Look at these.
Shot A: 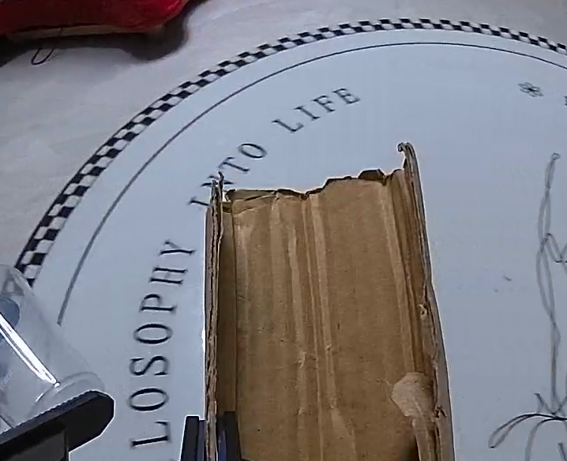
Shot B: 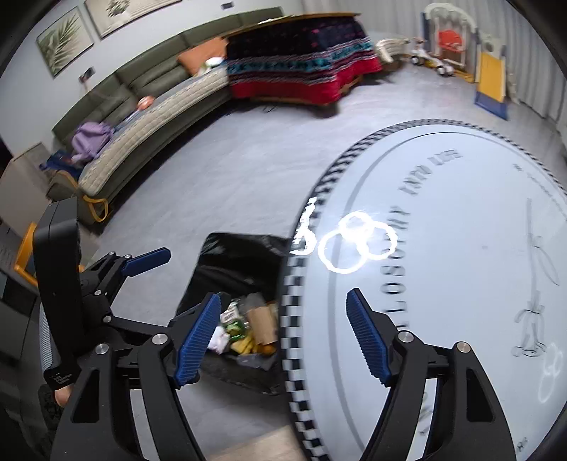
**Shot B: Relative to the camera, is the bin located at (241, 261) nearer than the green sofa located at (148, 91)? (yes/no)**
yes

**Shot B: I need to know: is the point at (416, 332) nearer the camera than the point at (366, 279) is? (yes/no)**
yes

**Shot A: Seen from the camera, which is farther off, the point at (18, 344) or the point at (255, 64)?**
the point at (255, 64)

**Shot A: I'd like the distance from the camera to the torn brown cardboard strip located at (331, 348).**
4.6 inches

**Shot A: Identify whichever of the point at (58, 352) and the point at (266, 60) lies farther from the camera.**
the point at (266, 60)

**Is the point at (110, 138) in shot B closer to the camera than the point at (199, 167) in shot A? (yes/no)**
no

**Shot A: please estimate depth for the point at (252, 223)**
5.6 inches

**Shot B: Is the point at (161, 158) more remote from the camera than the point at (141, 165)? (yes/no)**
yes

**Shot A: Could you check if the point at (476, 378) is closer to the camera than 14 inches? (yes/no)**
yes

